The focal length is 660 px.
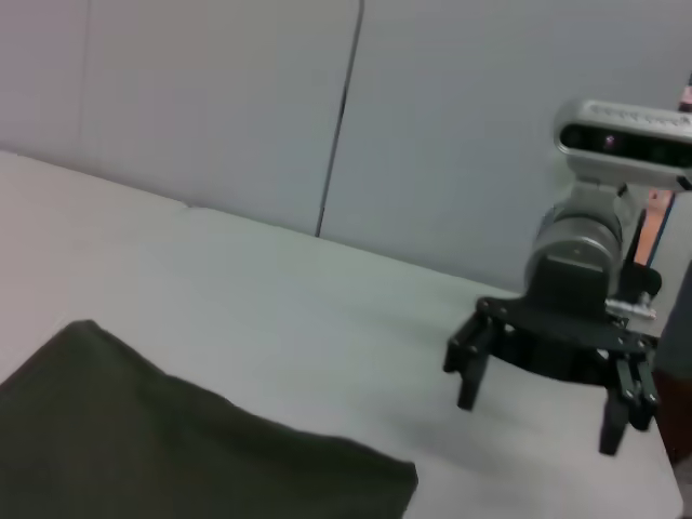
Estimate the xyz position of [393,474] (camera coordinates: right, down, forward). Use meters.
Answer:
(0.034, 0.135, 0.422)

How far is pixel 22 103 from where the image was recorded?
95.2cm

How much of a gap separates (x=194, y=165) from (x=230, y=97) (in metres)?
0.11

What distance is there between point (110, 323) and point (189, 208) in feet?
1.26

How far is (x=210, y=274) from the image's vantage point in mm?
691

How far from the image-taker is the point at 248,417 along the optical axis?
44.0 cm

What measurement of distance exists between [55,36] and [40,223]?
1.071 feet

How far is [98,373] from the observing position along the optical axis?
0.47 metres

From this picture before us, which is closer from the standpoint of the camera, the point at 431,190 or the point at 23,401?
the point at 23,401

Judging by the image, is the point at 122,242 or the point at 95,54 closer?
the point at 122,242

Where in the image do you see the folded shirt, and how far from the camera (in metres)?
[163, 455], 0.396 metres

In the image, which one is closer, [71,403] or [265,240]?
[71,403]

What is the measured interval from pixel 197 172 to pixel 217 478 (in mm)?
599

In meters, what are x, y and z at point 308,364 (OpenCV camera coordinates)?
(-0.025, 0.084, 0.542)

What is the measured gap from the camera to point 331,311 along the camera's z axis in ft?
2.15

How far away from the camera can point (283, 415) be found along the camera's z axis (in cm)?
46.4

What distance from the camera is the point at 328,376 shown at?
529 millimetres

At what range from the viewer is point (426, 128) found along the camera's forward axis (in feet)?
2.69
